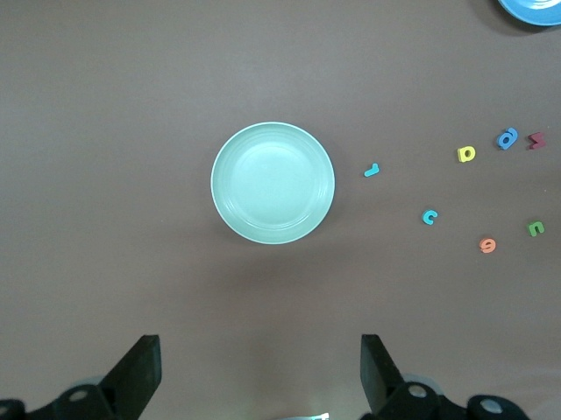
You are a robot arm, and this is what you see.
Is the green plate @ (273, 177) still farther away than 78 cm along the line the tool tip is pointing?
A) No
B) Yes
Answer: A)
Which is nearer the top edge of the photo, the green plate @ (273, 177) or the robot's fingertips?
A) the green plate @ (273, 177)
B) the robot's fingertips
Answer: A)
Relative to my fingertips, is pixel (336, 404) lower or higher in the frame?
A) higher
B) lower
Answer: B)
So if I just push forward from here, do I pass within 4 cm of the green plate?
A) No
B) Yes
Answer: A)
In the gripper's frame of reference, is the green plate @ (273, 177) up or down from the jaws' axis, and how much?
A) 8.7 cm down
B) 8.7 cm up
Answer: B)
